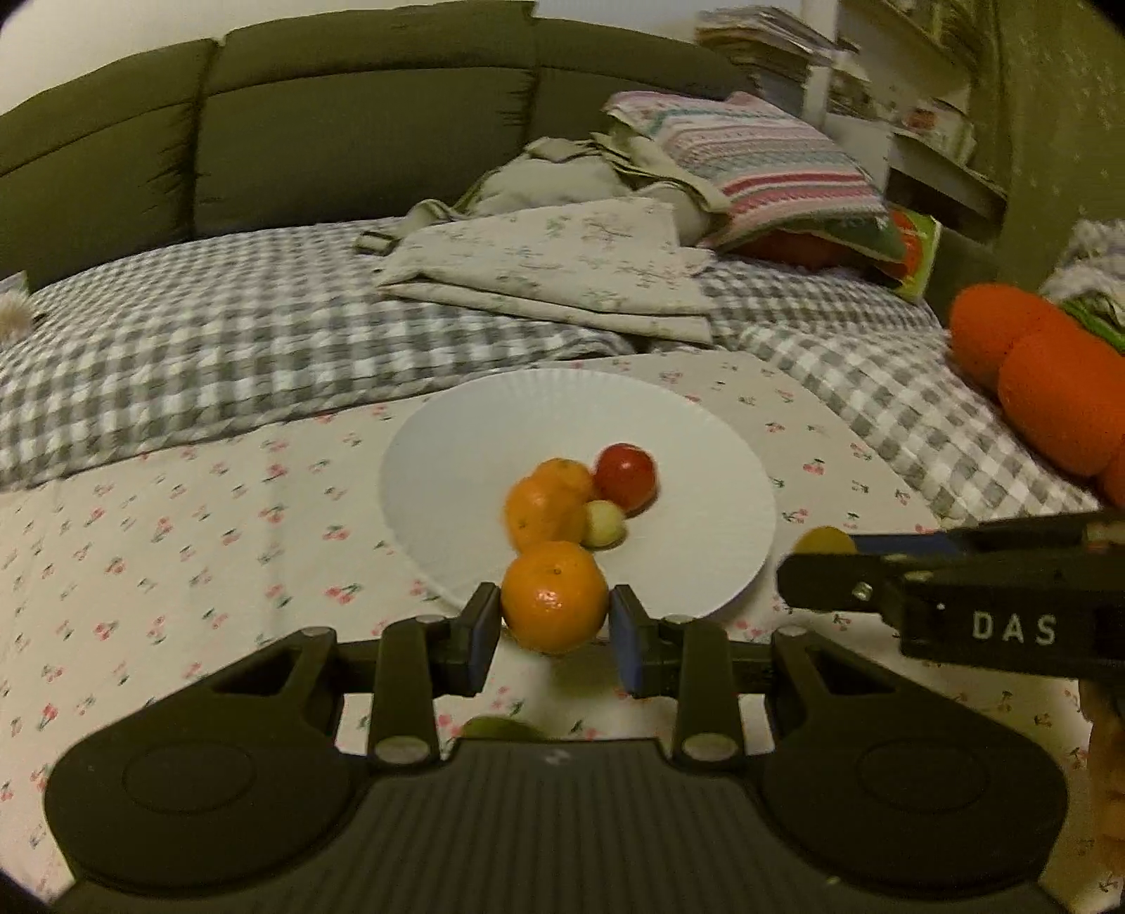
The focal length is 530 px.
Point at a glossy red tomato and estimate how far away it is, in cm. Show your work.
Pixel: (623, 471)
Edges: (598, 457), (654, 495)
Apparent size = √((654 - 598)² + (495 - 457)²) = 68 px
Real size ≈ 3.8 cm
Depth = focal length × real size / apparent size = 530 × 3.8 / 68 = 29.6 cm
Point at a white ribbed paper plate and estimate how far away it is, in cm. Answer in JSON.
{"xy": [455, 458], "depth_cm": 30.0}
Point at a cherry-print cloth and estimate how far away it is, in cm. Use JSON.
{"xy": [142, 572], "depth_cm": 23.2}
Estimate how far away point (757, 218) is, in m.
0.543
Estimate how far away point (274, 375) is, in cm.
34.5
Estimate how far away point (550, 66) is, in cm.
74.4
